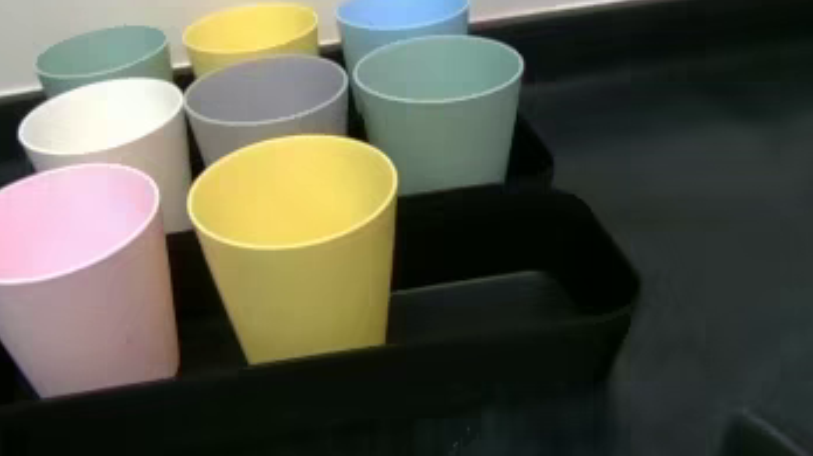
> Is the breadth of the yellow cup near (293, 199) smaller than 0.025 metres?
no
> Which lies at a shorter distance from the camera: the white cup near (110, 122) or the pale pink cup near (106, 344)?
Pretty sure it's the pale pink cup.
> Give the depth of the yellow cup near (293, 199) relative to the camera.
0.291 metres from the camera.
